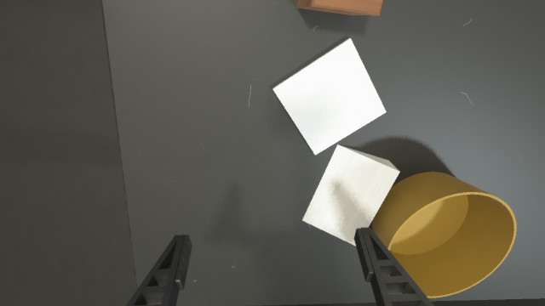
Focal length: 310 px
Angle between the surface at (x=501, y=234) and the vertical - 9°
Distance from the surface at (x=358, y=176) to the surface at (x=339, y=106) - 6.6 centimeters
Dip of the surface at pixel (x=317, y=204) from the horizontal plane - 23°
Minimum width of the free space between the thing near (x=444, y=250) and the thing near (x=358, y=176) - 0.9 centimeters
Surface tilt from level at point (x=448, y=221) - 0°
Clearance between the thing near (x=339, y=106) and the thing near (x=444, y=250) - 7.2 centimeters
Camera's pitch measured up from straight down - 25°
